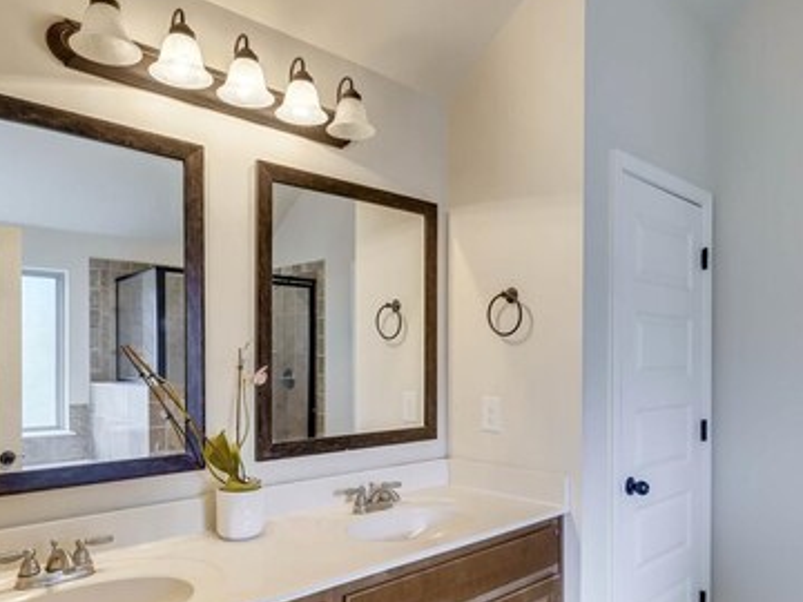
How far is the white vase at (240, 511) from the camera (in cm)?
167.9
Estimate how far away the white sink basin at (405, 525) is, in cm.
205.3
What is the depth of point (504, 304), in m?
2.238
